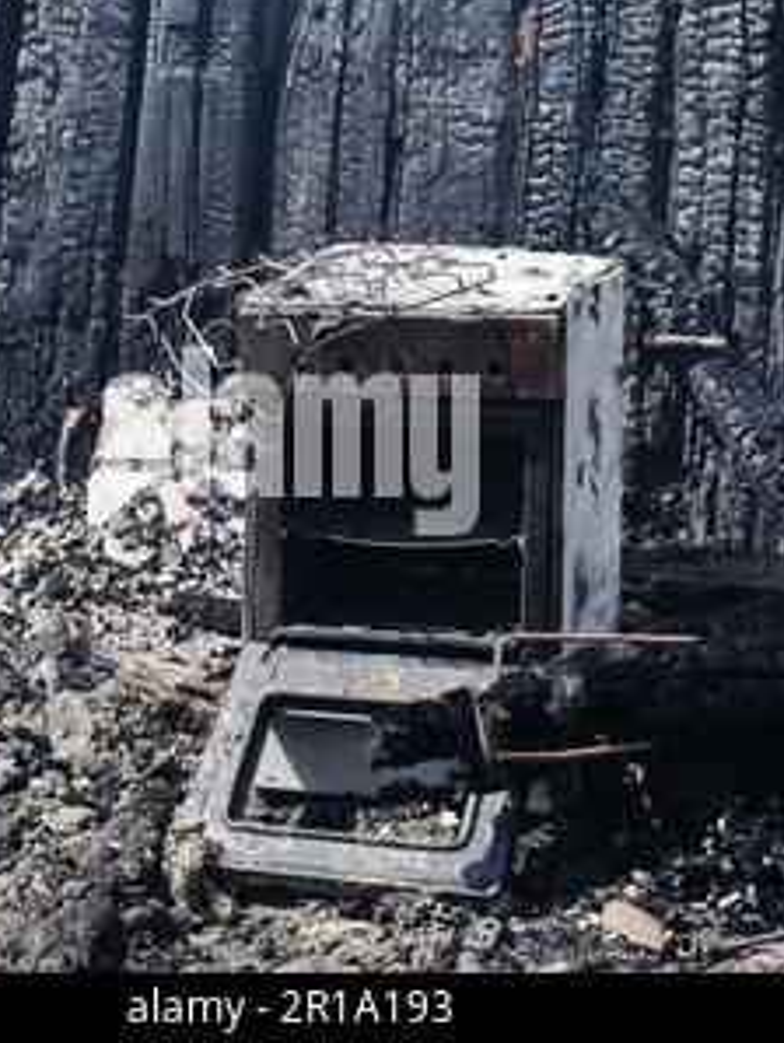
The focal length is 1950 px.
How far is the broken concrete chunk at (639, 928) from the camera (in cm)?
418.8
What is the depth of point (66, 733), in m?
5.129
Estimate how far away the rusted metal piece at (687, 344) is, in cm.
616.4
